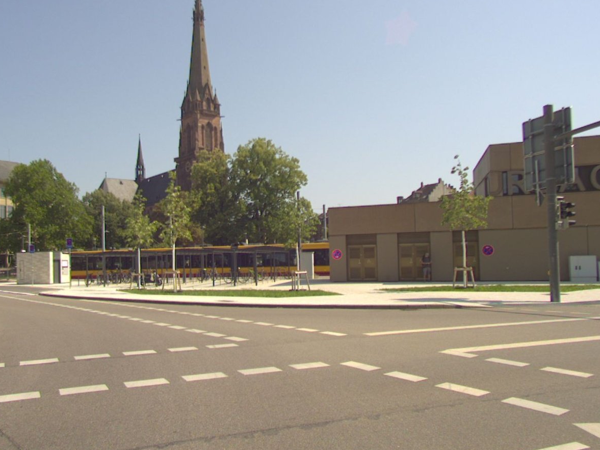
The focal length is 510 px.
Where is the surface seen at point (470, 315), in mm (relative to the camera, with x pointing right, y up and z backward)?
(4009, -2112, -12893)

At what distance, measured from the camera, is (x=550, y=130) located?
17.8 m

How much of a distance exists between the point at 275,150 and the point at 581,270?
5461 cm

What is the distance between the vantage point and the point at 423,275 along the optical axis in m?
31.2

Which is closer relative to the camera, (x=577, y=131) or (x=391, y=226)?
(x=577, y=131)

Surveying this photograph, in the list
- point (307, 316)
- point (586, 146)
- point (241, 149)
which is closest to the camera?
point (307, 316)

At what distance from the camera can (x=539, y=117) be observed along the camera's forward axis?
18735mm

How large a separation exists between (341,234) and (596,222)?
1311 cm

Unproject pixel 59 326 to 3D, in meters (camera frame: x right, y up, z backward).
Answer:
(-5.02, -2.06, -10.01)

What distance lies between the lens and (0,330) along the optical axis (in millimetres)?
9399

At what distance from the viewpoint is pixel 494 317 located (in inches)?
477

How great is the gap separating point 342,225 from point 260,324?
21.9 m

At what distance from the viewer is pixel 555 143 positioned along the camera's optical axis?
17972 millimetres

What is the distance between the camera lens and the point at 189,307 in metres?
15.6

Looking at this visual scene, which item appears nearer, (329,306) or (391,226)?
(329,306)

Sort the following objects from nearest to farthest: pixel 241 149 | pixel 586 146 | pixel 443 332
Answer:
pixel 443 332 → pixel 586 146 → pixel 241 149

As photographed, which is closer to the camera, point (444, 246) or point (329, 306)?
point (329, 306)

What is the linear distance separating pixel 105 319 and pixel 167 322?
1.92 m

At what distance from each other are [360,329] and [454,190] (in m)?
16.1

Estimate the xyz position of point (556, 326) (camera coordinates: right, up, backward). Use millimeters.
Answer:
(4754, -1874, -10367)

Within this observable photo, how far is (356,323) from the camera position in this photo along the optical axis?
1088cm

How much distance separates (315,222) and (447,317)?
14.4 meters

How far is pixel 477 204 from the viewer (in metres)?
24.5
